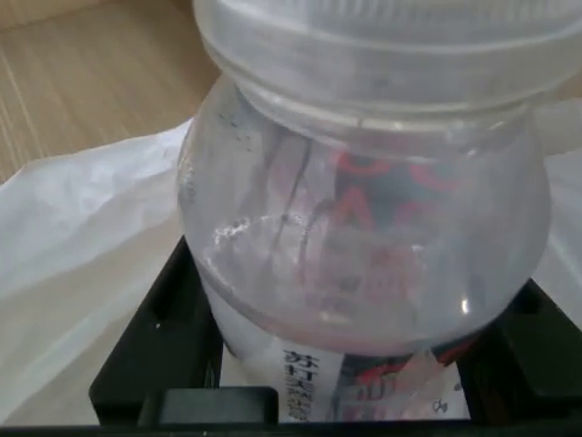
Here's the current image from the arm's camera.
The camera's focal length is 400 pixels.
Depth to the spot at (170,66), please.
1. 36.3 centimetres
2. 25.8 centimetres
1.
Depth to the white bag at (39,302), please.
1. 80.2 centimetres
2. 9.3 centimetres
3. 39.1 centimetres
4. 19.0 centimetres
4.
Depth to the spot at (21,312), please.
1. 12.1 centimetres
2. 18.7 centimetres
2.
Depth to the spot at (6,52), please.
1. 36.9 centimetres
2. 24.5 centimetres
1.
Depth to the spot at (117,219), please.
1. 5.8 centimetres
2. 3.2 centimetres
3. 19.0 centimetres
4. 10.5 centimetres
3.
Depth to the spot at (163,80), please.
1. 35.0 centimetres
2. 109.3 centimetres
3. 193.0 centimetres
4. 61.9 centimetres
1.
